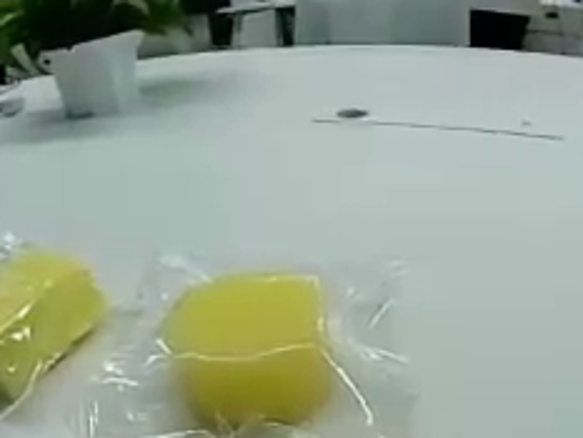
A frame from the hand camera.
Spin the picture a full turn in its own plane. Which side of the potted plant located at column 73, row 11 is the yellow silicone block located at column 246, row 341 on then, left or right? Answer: right
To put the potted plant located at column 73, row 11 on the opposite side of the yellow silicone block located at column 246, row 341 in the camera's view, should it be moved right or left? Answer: right
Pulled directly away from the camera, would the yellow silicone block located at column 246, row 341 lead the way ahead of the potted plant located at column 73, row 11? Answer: no
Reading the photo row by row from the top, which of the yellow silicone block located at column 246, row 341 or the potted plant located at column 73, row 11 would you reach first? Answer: the potted plant
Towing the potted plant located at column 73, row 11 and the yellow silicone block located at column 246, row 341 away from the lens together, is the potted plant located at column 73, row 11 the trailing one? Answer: no
